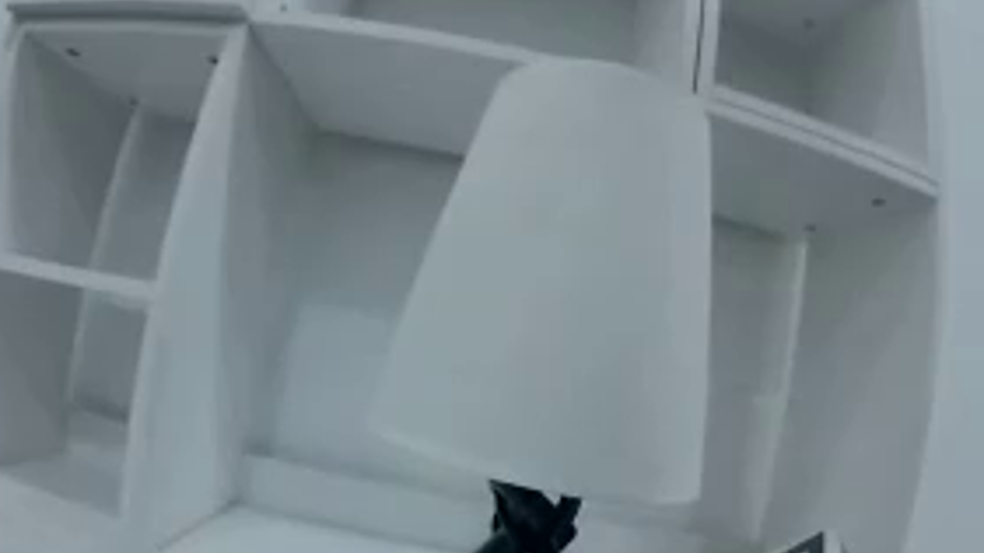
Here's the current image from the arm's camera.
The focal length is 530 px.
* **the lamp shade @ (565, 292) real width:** 11 centimetres
